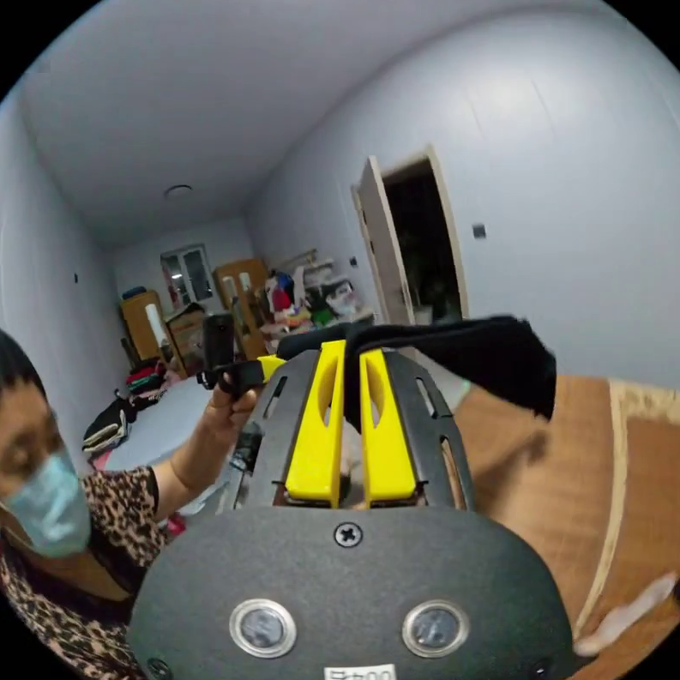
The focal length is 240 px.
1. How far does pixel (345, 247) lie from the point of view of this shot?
9.2 ft.
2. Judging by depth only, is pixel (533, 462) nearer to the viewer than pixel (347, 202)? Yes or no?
Yes.
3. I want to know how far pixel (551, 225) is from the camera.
3.9 ft.
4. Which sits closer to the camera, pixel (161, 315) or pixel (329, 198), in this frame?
Pixel (329, 198).
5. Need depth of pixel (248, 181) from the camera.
10.7 ft.
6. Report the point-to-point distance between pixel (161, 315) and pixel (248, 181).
8.6 ft.
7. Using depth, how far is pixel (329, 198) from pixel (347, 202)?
1.0 ft.
